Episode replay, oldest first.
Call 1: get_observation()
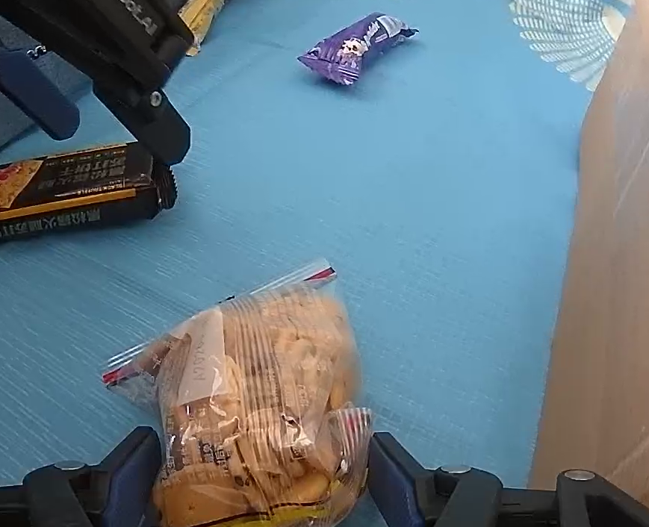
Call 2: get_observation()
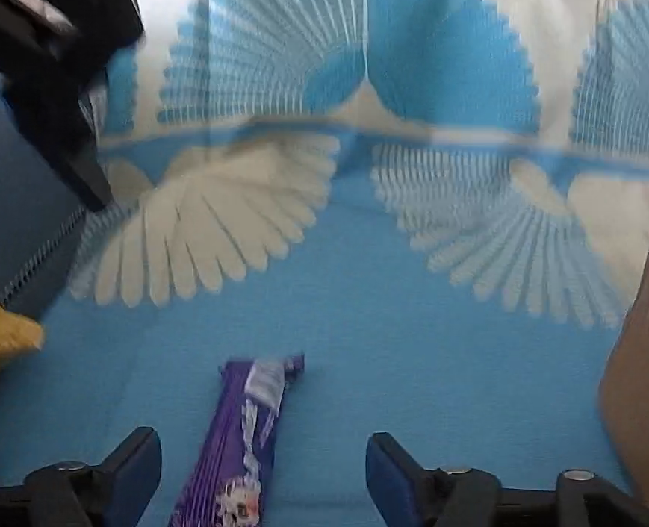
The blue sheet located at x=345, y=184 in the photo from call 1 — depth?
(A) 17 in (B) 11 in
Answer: (B)
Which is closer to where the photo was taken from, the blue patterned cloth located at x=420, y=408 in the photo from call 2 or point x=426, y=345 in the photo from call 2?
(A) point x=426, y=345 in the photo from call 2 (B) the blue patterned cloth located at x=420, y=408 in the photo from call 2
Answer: (B)
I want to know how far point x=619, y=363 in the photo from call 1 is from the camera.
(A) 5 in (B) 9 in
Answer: (A)
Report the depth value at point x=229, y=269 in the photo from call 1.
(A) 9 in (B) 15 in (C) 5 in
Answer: (A)
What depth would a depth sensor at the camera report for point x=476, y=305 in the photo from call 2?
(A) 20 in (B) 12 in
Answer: (B)
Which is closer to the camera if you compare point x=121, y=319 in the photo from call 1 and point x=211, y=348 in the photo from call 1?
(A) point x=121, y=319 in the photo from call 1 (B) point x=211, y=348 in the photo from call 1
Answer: (B)
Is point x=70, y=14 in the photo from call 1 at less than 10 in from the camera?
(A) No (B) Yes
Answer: (B)
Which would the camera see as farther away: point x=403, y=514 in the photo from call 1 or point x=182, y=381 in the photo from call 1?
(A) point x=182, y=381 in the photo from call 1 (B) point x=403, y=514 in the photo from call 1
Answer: (A)
